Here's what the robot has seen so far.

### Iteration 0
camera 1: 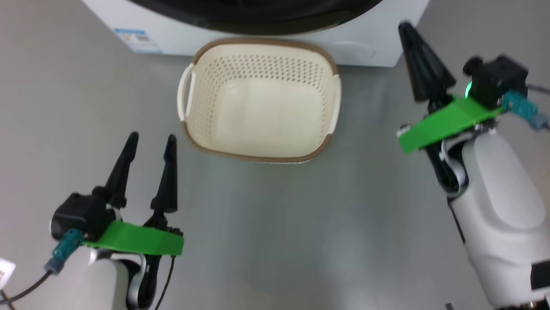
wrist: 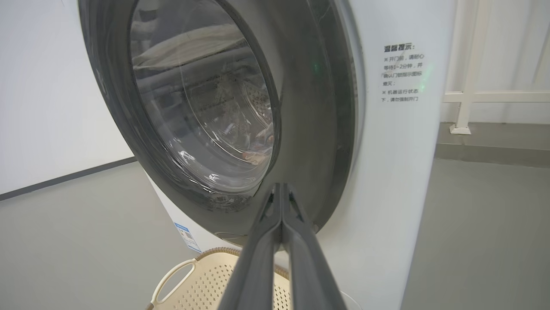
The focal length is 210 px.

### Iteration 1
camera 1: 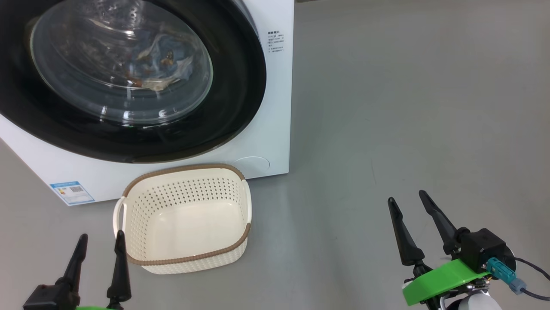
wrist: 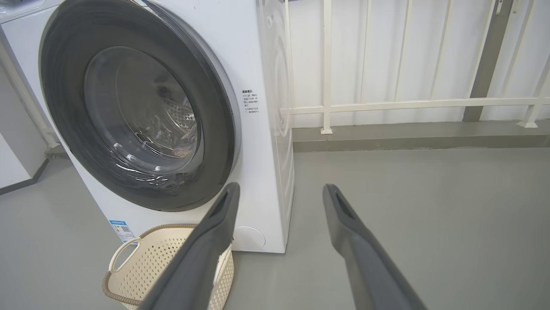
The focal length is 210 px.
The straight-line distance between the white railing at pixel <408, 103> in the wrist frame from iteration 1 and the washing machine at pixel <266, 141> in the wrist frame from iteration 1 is 42.4 inches.
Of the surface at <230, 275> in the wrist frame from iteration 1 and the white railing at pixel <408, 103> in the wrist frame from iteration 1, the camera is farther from the white railing at pixel <408, 103> in the wrist frame from iteration 1.
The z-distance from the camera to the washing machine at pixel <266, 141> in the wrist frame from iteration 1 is 18.0 inches.
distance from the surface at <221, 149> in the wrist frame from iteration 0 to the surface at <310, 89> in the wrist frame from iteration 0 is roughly 12.2 inches
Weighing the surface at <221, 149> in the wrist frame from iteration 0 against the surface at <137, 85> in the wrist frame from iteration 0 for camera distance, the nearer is the surface at <137, 85> in the wrist frame from iteration 0.
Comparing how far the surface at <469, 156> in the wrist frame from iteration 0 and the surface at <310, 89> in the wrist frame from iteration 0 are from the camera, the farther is the surface at <469, 156> in the wrist frame from iteration 0.
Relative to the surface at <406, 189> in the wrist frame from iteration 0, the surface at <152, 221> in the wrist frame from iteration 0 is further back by 23.9 inches.
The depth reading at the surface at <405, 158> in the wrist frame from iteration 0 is 7.8 inches.
